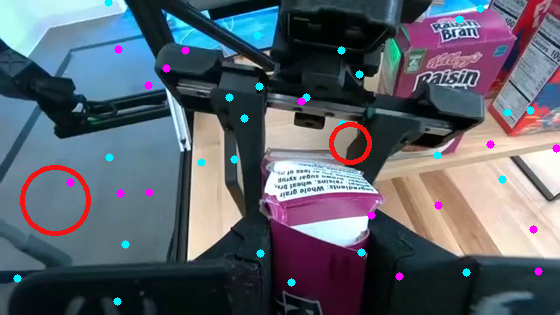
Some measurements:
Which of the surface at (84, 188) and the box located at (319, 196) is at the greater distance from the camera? The surface at (84, 188).
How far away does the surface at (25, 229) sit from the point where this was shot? 151.5 cm.
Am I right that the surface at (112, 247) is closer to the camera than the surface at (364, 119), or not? No.
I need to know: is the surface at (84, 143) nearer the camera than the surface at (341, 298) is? No.
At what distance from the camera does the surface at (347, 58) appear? 16.2 cm.
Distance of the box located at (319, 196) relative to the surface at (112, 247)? 161.1 cm.
